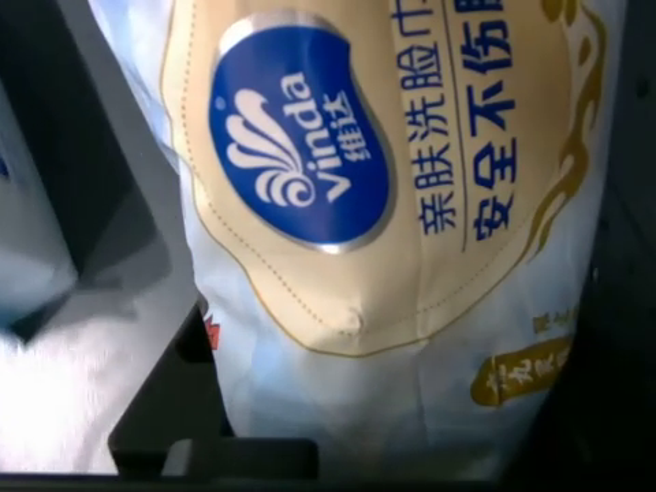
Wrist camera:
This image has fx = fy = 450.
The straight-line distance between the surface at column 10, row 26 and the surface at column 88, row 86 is 5 centimeters.
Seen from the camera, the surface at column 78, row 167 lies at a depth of 21 centimeters.
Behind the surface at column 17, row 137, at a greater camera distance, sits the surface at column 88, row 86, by 5 centimeters.
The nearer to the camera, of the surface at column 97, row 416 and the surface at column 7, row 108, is the surface at column 7, row 108.
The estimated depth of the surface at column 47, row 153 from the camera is 21 centimeters.
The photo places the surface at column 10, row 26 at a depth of 22 centimeters.
